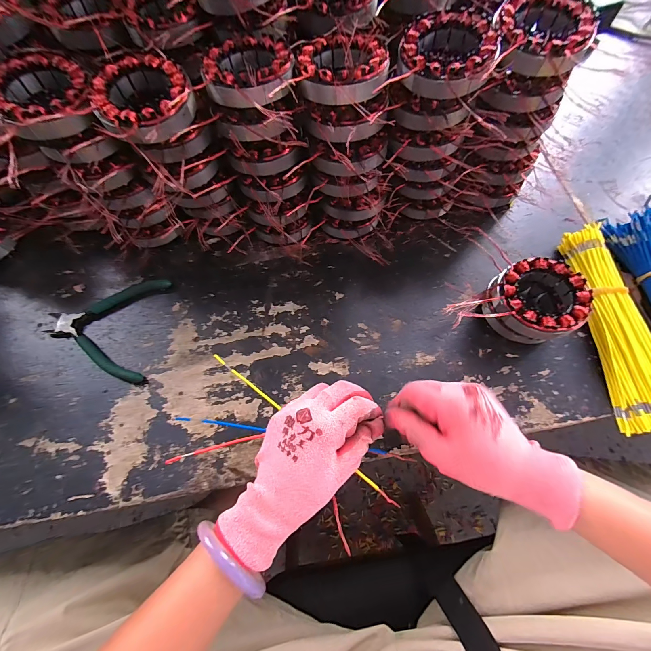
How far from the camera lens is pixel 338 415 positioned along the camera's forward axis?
25.1cm

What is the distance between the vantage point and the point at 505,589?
0.349 meters

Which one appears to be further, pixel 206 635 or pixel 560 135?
pixel 560 135

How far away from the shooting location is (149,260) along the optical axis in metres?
0.425

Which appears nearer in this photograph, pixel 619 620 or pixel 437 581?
pixel 619 620

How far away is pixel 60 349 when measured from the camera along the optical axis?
373mm

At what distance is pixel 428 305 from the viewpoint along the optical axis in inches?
15.18

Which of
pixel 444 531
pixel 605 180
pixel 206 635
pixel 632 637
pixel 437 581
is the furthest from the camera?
pixel 444 531

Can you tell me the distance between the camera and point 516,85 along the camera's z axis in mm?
306

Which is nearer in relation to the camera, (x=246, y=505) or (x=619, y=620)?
(x=246, y=505)

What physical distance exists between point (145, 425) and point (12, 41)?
1.423 ft

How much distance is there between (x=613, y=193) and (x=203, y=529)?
641mm

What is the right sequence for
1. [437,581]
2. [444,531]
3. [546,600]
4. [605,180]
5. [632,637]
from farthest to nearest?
[444,531] > [605,180] > [437,581] > [546,600] > [632,637]

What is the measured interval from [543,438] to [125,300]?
0.978 meters

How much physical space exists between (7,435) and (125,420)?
4.85 inches

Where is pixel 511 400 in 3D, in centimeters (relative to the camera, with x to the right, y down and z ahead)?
(20.0, 8.1, 33.1)

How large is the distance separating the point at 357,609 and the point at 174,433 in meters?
0.466

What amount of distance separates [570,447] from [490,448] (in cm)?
79.9

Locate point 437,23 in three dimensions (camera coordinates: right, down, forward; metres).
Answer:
(0.107, -0.288, 0.294)

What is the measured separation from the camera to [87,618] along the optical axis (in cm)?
30.7

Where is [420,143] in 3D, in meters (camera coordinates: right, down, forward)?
(0.101, -0.193, 0.328)

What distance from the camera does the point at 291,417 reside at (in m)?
0.259

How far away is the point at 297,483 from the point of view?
23.4 centimetres
